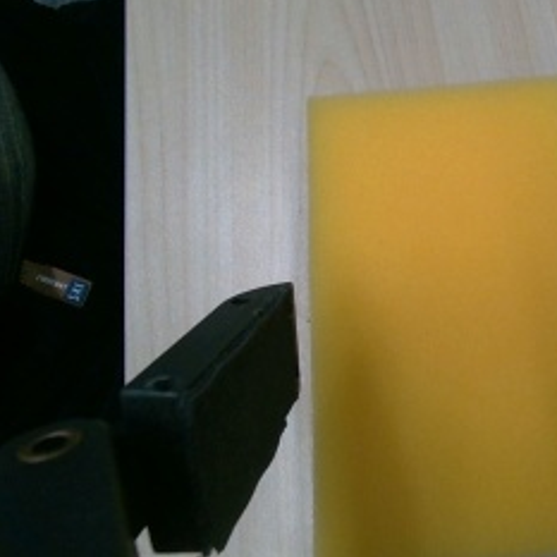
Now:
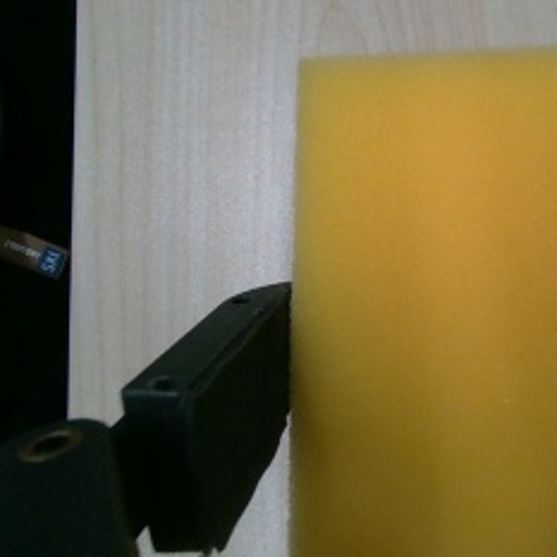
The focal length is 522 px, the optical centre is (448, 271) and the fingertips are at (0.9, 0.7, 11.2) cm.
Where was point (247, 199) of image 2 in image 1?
[265, 213]
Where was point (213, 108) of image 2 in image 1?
[236, 145]
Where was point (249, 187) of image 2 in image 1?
[265, 203]
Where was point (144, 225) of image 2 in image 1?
[183, 238]
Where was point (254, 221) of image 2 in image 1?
[270, 234]
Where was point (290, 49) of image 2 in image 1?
[294, 95]
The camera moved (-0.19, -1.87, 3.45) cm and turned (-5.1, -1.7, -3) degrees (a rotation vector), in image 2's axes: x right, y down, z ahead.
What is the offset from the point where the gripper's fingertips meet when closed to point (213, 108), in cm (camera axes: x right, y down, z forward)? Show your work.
Same point in image 1: (236, 145)
Lens distortion: small
With the camera's turn undone = (236, 145) rotated by (5.1, 1.7, 3) degrees = (257, 86)
Disparity in x = 257 - 213 = 44 px
Pixels from centre = 257 - 448 = -191 px
Depth = (focal length × move right - pixels from centre × move ahead) / disparity = (522 × (-0.19) - (-191) × 3.45) / 44 = (-99.18 - (-658.95)) / 44 = 559.77 / 44 = 12.7 cm
Right of the camera = (x - centre x) × depth / focal length = (213 - 448) × 12.7 / 522 = -5.7 cm
Down from the camera = (y - centre y) × depth / focal length = (108 - 271) × 12.7 / 522 = -4.0 cm
Offset = (right, down, depth) - fingertips = (-5.7, -4.0, 12.7) - (0.9, 0.7, 11.2) = (-6.6, -4.7, 1.5) cm
Is that point where the fingertips would close? no
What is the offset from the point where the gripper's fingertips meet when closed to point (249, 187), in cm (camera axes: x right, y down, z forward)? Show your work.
Same point in image 1: (265, 203)
Lens distortion: small
With the camera's turn undone = (265, 203) rotated by (5.1, 1.7, 3) degrees = (284, 147)
Disparity in y = 147 - 187 = -40 px
Pixels from centre = 147 - 271 = -124 px
Depth = (focal length × move down - pixels from centre × move ahead) / disparity = (522 × (-1.87) - (-124) × 3.45) / (-40) = (-976.14 - (-427.8)) / (-40) = -548.34 / (-40) = 13.7 cm
Right of the camera = (x - centre x) × depth / focal length = (249 - 448) × 13.7 / 522 = -5.2 cm
Down from the camera = (y - centre y) × depth / focal length = (187 - 271) × 13.7 / 522 = -2.2 cm
Offset = (right, down, depth) - fingertips = (-5.2, -2.2, 13.7) - (0.9, 0.7, 11.2) = (-6.1, -2.9, 2.5) cm
Is that point where the fingertips would close? no
